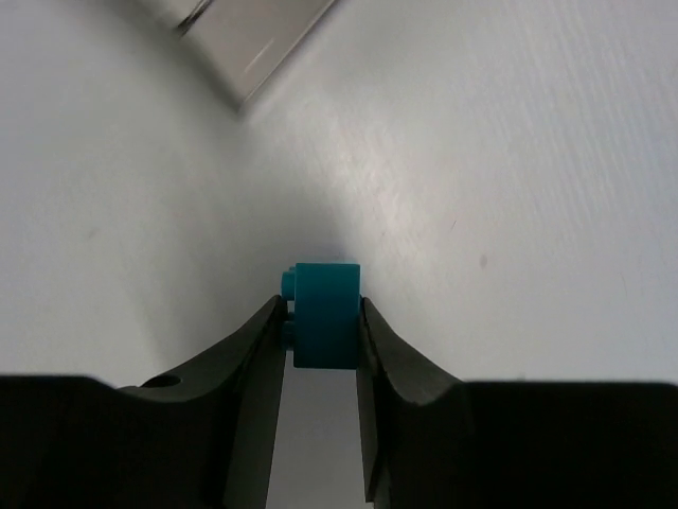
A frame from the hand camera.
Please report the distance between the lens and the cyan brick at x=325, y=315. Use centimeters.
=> Somewhere near 12.2 cm.
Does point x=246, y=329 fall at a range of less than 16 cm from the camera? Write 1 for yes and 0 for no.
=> 1
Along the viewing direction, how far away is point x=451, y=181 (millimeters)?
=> 166 mm, roughly.
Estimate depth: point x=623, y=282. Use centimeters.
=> Roughly 17.3 cm from the viewpoint.
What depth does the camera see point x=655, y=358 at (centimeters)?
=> About 17.6 cm.
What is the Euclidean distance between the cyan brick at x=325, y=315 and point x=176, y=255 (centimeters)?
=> It's about 7.7 cm.
